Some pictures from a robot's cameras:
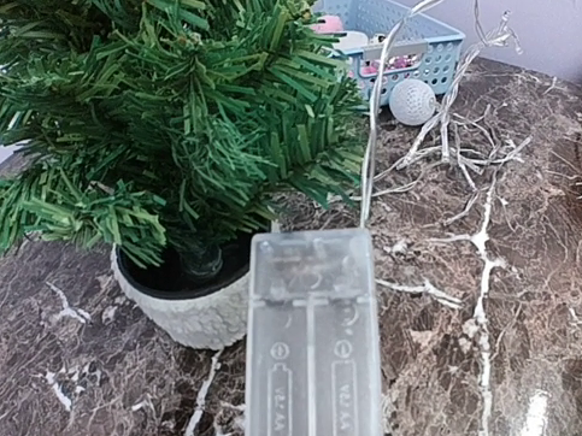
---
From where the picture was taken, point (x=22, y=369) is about 25.1cm away.
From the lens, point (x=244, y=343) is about 25.8cm away.
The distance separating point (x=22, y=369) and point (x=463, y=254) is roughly 34.6cm.
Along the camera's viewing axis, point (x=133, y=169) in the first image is 16.6cm out.
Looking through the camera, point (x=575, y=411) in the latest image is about 19.1cm away.
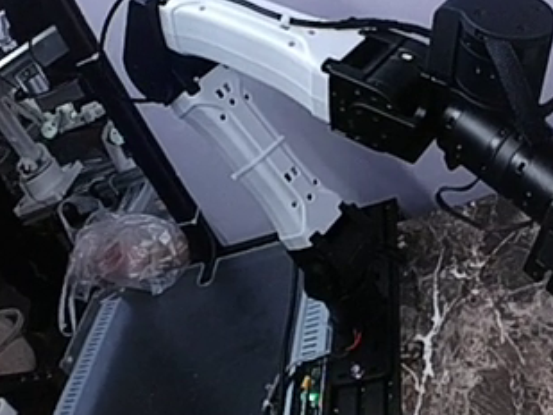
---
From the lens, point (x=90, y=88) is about 82.9cm away.
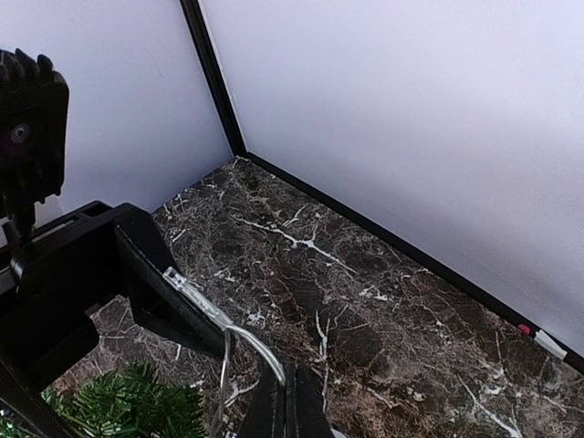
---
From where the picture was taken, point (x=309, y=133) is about 56.6cm away.
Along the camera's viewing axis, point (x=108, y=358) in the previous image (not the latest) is 85.9cm out.
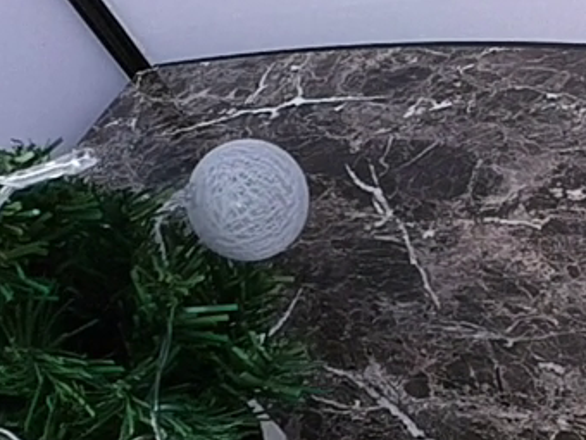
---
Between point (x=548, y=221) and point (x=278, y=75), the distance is 37.3cm.
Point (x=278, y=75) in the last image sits 65.1cm from the camera.
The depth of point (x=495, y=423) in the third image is 27.3cm.
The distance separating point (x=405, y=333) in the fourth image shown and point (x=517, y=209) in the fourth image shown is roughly 11.8cm.
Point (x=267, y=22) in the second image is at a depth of 45.1cm.
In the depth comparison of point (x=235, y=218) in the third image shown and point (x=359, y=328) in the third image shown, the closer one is point (x=359, y=328) in the third image shown.
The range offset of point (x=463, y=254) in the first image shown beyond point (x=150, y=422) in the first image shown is 7.3cm.
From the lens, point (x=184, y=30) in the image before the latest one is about 59.5cm away.
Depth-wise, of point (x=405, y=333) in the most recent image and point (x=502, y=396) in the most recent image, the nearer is point (x=502, y=396) in the most recent image.
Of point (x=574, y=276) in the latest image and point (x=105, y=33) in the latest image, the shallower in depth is point (x=574, y=276) in the latest image.
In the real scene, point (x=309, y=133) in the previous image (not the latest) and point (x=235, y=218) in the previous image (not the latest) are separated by 22.2cm, point to point.
